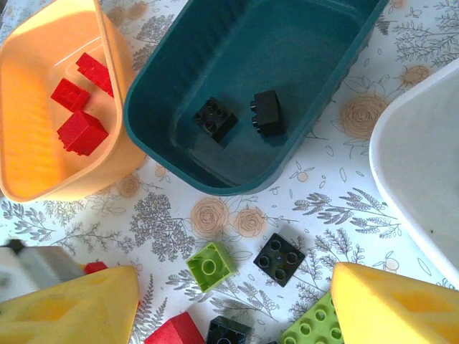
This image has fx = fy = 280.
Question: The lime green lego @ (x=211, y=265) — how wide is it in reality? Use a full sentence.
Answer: The real-world width of the lime green lego @ (x=211, y=265) is close to 35mm.

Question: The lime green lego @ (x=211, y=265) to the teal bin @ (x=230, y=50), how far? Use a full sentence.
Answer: The actual distance between the lime green lego @ (x=211, y=265) and the teal bin @ (x=230, y=50) is close to 230mm.

